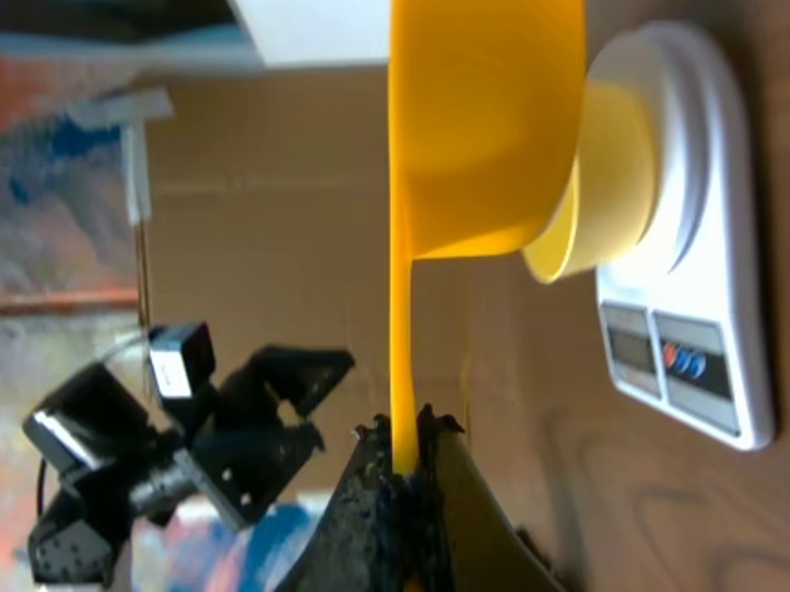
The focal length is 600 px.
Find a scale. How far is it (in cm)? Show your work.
Location: (680, 286)
Opposite edges: (655, 22), (692, 426)
Size in the image = √((692 - 655)² + (426 - 22)²) = 406 px
Actual size ≈ 21.6 cm
Depth = focal length × actual size / size in the image = 600 × 21.6 / 406 = 31.9 cm
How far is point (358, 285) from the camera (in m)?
1.14
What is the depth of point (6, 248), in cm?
111.1
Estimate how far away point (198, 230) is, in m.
1.12
